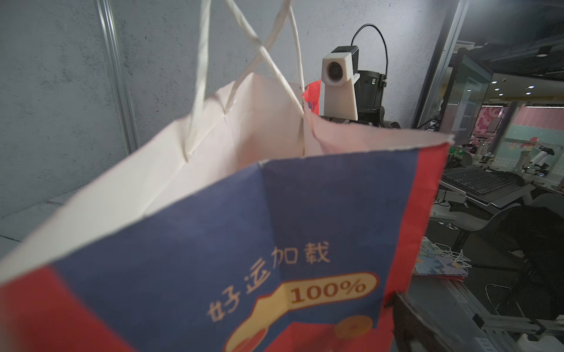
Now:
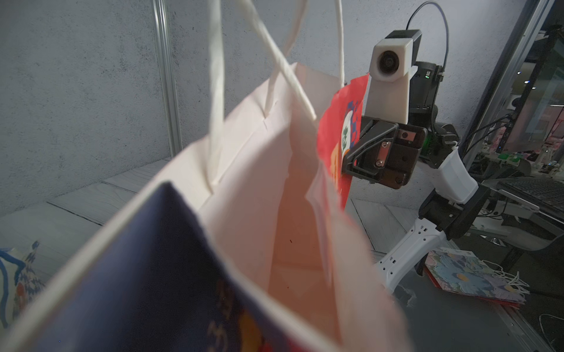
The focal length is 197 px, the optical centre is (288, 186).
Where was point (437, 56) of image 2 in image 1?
[379, 66]
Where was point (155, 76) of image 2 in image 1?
[106, 86]
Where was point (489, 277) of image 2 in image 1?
[440, 256]
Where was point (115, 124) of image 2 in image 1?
[61, 139]
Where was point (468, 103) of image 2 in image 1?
[407, 107]
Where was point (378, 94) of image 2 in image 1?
moved
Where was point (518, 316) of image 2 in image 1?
[463, 288]
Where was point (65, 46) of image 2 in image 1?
out of view
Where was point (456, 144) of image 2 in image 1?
moved
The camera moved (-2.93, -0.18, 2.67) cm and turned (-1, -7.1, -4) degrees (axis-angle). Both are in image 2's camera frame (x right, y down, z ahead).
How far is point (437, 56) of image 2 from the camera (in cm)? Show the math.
In image 1: (379, 66)
Lens distortion: small, but non-square pixels can throw off triangulation
Estimated depth ≈ 55.2 cm
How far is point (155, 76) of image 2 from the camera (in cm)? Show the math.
In image 1: (106, 86)
Lens distortion: small, but non-square pixels can throw off triangulation
Estimated depth ≈ 65.6 cm
